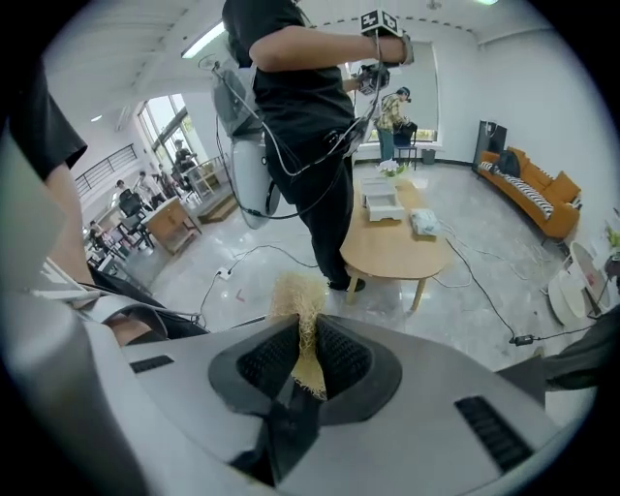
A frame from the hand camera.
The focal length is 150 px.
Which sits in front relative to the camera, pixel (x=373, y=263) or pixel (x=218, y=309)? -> pixel (x=373, y=263)
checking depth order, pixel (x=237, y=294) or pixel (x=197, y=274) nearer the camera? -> pixel (x=237, y=294)
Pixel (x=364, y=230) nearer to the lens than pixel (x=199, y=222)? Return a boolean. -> true
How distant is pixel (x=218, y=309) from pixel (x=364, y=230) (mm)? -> 1265 mm
